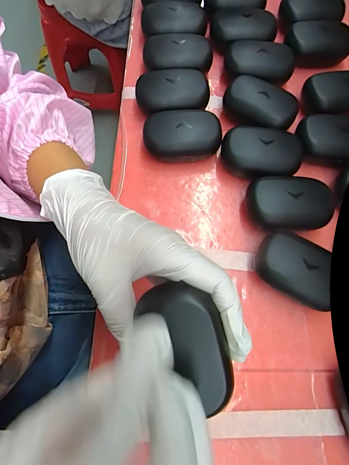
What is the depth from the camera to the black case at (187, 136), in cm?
30.0
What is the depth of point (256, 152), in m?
0.276
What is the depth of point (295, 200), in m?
0.258
